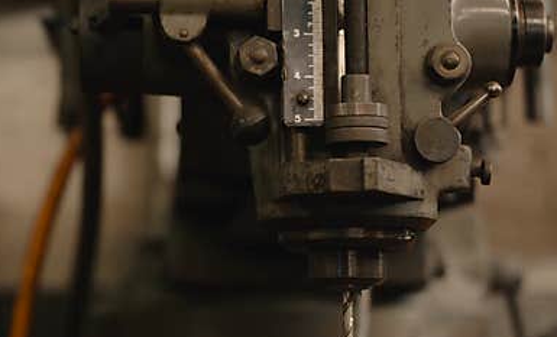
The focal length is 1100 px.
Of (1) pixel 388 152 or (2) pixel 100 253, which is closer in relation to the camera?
(1) pixel 388 152

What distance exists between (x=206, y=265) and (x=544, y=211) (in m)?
1.25

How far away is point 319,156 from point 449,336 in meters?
0.58

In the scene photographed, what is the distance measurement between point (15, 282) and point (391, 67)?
1466 millimetres

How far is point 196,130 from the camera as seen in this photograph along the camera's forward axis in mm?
994

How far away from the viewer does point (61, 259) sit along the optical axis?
83.5 inches

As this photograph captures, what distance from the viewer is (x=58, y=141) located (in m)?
2.17

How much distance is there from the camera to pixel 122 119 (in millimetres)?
1276

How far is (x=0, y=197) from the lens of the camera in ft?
7.00

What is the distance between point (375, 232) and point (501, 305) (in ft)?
4.25

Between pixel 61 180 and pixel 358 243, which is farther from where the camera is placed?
pixel 61 180

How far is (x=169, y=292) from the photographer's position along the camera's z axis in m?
1.28

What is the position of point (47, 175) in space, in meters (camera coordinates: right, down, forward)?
(-0.46, 0.01, 2.16)

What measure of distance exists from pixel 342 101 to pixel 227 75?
92 millimetres

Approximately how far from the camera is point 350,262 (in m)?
0.81

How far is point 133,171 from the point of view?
2.16 metres

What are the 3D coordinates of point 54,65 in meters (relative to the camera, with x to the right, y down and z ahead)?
(-0.45, -0.21, 2.18)

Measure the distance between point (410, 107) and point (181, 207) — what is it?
18.3 inches

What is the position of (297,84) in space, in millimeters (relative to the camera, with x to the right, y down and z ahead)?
(13, -60, 800)

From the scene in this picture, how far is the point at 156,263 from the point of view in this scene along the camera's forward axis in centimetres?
137

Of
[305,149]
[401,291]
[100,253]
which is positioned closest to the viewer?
[305,149]

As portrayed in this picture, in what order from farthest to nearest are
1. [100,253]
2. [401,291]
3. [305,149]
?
[100,253] → [401,291] → [305,149]

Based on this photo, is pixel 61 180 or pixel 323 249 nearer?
pixel 323 249
